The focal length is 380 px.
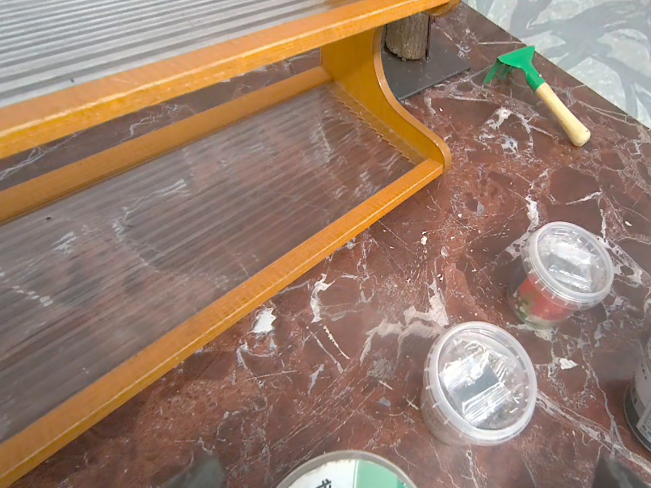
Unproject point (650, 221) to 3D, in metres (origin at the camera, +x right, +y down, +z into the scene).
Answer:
(0.370, -0.025, 0.373)

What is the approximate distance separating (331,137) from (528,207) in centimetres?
22.4

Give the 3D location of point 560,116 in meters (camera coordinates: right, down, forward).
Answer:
(0.297, -0.152, 0.441)

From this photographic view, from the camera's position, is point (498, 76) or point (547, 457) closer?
point (547, 457)

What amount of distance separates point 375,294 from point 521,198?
20.2 centimetres

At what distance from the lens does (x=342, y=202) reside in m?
0.370

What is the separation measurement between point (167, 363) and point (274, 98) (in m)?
0.281

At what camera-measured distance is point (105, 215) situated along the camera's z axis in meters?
0.354

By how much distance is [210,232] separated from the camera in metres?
0.346

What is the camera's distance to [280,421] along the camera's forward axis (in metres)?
0.263

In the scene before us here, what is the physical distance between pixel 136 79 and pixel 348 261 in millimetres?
191

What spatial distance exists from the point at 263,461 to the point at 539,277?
22.3 cm

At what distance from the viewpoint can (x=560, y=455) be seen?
9.57 inches

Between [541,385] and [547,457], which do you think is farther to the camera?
[541,385]

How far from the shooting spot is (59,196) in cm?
36.0

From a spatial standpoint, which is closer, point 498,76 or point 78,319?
point 78,319

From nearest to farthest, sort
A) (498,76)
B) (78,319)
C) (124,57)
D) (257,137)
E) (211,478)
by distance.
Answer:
(211,478) → (124,57) → (78,319) → (257,137) → (498,76)

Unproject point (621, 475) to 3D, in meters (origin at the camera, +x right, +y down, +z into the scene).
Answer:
(0.065, 0.048, 0.071)

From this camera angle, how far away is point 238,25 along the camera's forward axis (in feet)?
0.814

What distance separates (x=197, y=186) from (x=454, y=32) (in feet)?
1.473

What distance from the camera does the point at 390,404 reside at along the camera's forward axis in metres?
0.267

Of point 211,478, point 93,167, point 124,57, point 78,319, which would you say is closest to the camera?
point 211,478

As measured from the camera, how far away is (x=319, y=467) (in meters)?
0.169
